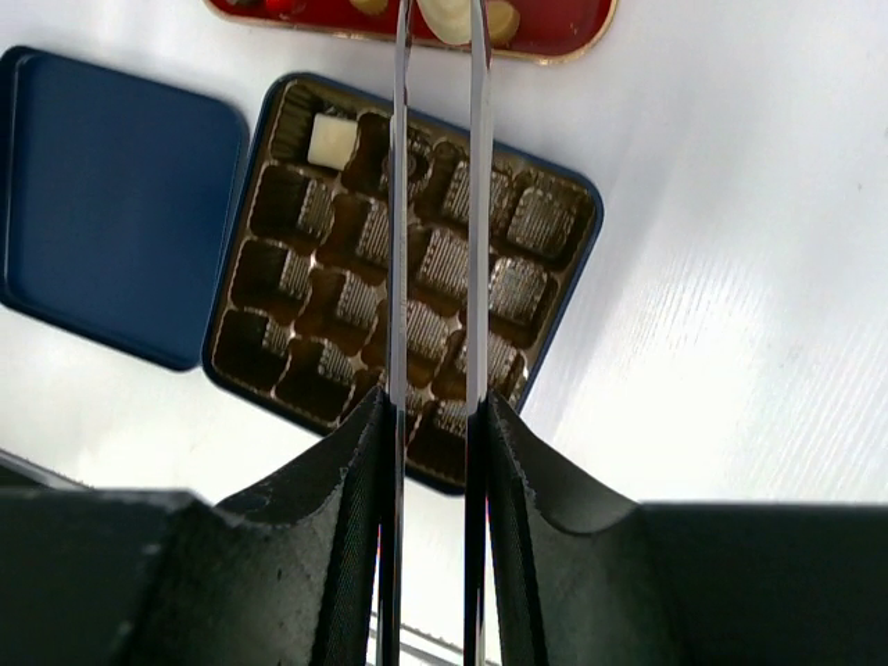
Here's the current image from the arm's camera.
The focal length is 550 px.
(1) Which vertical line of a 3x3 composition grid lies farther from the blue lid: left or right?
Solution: Right.
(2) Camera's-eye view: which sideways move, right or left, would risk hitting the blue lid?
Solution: Left.
